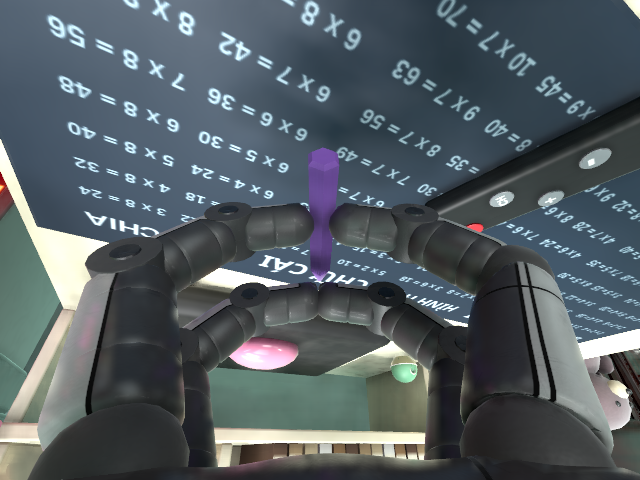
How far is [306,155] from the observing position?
0.180 m

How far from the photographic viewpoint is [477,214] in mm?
201

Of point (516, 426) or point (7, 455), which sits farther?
point (7, 455)

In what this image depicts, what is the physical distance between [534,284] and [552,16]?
5.00 inches

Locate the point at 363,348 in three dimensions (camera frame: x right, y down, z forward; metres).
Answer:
(0.059, 0.148, 0.405)

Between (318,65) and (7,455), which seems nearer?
(318,65)

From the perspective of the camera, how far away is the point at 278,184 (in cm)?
19.9

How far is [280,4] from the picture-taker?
0.119 metres

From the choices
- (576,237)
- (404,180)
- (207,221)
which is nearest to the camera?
(207,221)

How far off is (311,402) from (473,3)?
2.676ft

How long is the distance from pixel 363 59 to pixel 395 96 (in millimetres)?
25

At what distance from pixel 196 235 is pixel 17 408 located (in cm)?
40.3

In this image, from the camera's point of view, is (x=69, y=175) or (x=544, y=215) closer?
(x=69, y=175)

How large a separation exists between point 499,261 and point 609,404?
0.796 metres

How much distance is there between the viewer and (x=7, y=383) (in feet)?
1.336

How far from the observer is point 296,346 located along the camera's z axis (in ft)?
1.251

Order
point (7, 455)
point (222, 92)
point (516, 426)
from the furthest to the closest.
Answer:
point (7, 455)
point (222, 92)
point (516, 426)

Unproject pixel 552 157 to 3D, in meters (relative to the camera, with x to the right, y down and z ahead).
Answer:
(0.129, -0.046, 0.165)

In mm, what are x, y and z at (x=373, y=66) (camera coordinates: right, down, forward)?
(25, -81, 138)

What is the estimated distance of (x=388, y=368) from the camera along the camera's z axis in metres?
0.661

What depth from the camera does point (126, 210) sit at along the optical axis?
0.220 m

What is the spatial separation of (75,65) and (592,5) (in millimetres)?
224

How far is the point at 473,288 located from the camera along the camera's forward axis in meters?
0.083
